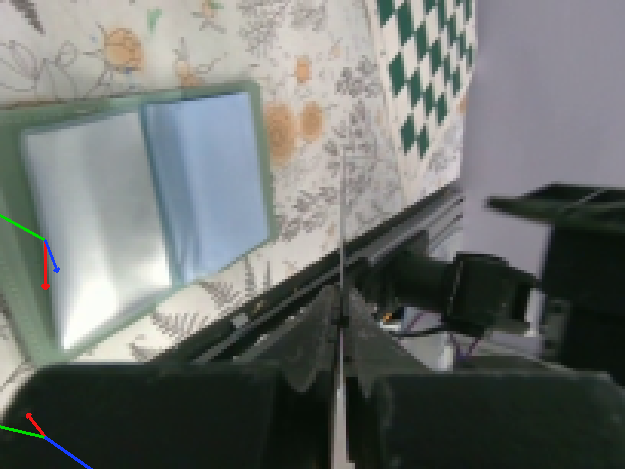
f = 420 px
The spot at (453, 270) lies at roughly 17.9 in from the camera.
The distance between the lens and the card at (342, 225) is 15.3 in.
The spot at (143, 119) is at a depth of 7.8 in.
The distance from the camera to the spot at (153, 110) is 8.0 in.
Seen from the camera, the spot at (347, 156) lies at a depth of 14.8 in.
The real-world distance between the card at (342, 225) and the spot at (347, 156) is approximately 2.5 in.
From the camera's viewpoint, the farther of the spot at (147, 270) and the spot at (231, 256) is the spot at (231, 256).
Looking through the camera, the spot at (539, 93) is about 24.9 in away.
